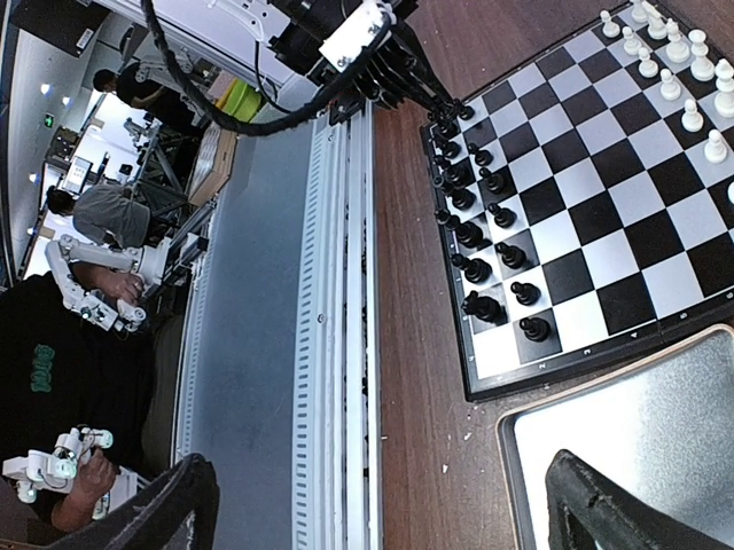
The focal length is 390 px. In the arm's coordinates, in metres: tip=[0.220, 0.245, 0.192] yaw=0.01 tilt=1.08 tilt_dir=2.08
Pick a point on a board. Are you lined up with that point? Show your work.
Board: at (623, 226)
Going straight down, the gripper lands at: (570, 450)
Error right in the image ~ 0.068 m
Error up in the image ~ 0.129 m
Image right, in the arm's axes = (cos(yaw), sin(yaw)) = (cos(0.01), sin(0.01)) = (1.000, 0.010)
Image up, in the arm's axes = (-sin(yaw), cos(yaw)) = (-0.010, 1.000)
Move = error right * image right + error up * image up = 0.068 * (1.000, 0.010) + 0.129 * (-0.010, 1.000) = (0.067, 0.130) m
Target = tip + move = (0.220, 0.245) + (0.067, 0.130) = (0.287, 0.375) m
Length of the move = sqrt(0.067**2 + 0.130**2) = 0.146 m
Lined up (within 0.02 m)? 0.146 >= 0.02, so no
